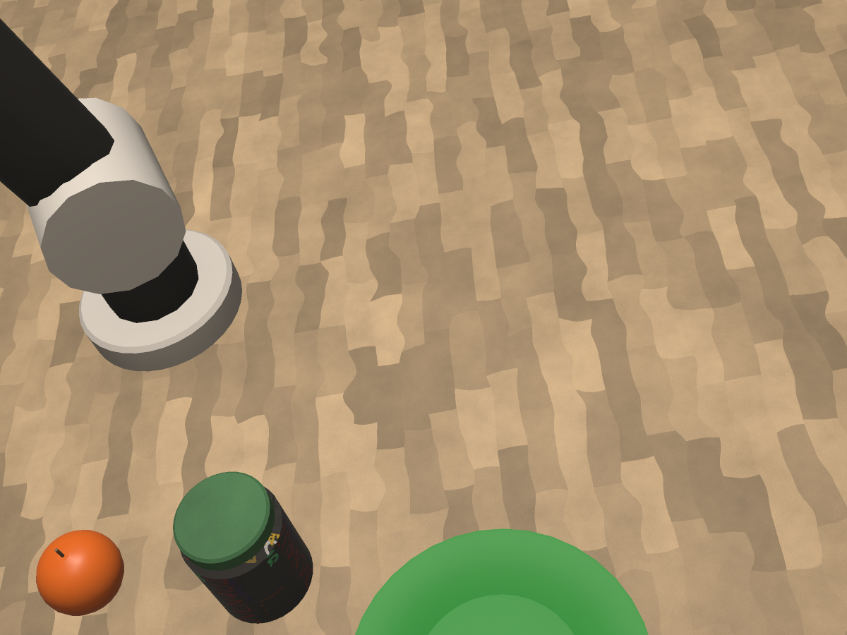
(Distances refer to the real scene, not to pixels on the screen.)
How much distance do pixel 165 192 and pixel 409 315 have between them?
231 mm

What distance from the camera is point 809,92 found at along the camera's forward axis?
0.941 meters

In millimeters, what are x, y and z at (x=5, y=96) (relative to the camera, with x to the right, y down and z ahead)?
(-284, -150, 678)

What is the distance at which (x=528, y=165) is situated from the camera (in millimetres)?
951

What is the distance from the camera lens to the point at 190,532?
65.2cm

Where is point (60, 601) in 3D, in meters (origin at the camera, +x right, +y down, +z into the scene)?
(-0.257, 0.201, 0.708)

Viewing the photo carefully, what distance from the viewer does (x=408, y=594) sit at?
27.28 inches

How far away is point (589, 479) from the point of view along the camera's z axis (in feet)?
2.414

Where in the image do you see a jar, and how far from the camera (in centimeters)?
(243,547), 63.8 centimeters

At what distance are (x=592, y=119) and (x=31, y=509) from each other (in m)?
0.618

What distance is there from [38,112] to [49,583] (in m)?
0.332

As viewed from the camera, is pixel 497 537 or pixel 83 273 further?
pixel 83 273

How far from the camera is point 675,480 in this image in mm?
722

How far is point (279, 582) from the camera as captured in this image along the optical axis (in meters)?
0.679

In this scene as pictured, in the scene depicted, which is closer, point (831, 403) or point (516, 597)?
point (516, 597)

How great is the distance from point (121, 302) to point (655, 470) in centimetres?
46.1

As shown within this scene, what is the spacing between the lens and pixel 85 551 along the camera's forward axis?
71.5cm

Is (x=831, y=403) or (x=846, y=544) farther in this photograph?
(x=831, y=403)
